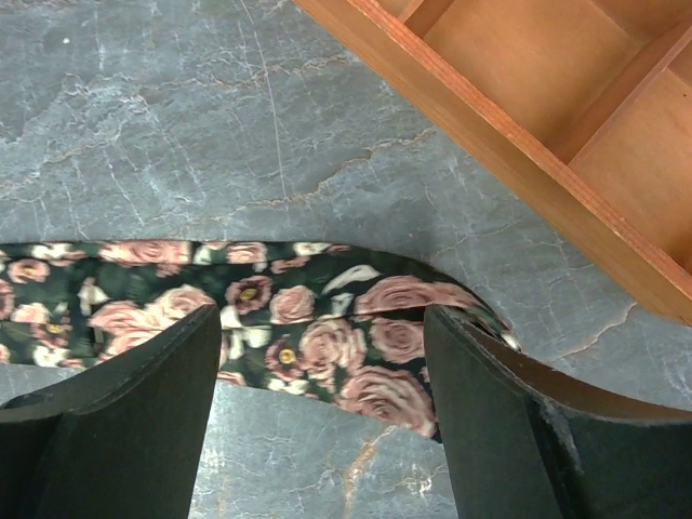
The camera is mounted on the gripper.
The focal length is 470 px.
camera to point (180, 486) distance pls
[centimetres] 10.5
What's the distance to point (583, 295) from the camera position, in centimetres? 22.6
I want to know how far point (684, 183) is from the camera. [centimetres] 22.0
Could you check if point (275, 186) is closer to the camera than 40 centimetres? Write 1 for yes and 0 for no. 1
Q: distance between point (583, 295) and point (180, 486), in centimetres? 19.7
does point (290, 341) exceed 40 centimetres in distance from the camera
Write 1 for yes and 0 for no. 0
